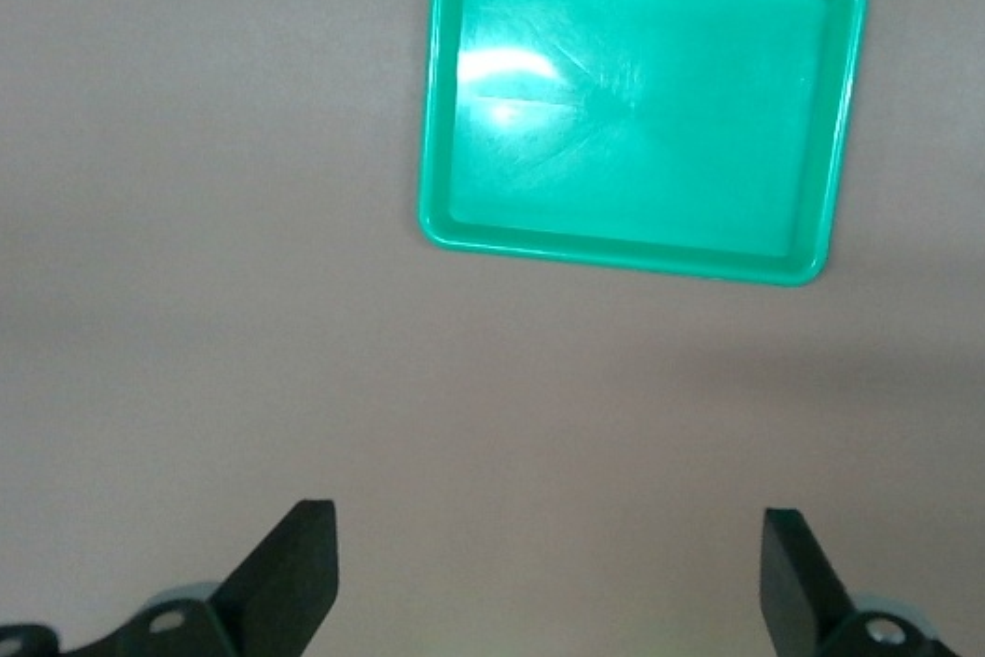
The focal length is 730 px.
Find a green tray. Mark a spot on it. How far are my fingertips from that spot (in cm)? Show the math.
Where the fingertips would meet: at (550, 550), depth ≈ 16.4 cm
Green tray: at (637, 105), depth ≈ 59.7 cm
Forward = object depth − fingertip depth = 59.7 − 16.4 = 43.3 cm
Right of the fingertips ≈ 4.5 cm
Down from the fingertips ≈ -20.4 cm
Total distance = √(forward² + right² + down²) = √(43.3² + 4.5² + (-20.4)²) = 48.1 cm
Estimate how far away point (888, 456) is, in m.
0.645
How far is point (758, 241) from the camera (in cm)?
61.3
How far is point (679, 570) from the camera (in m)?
0.672
